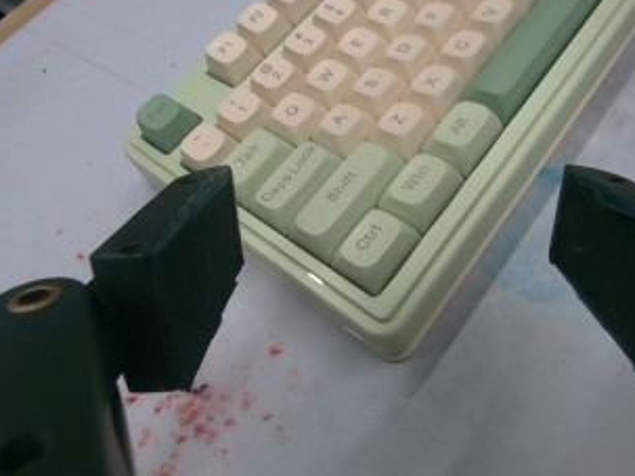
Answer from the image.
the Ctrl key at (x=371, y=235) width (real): 0.022 meters
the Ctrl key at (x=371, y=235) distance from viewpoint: 0.132 meters
